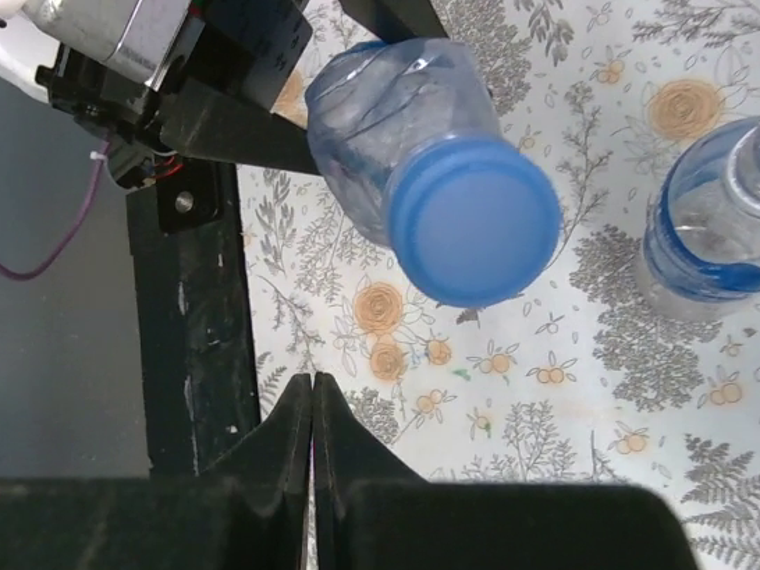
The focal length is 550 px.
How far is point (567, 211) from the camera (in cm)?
37.0
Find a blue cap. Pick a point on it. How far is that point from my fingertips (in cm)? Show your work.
Where the fingertips would meet: at (314, 386), depth ~ 14.9 cm
Blue cap: at (475, 218), depth ~ 10.4 cm
Ahead = object depth - fingertip depth = 10.4 - 14.9 = -4.5 cm
Right of the fingertips ~ 3.1 cm
Down from the fingertips ~ -3.8 cm
Total distance = sqrt(ahead**2 + right**2 + down**2) = sqrt((-4.5)**2 + 3.1**2 + (-3.8)**2) = 6.7 cm
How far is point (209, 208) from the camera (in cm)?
50.0
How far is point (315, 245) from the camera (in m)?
0.450
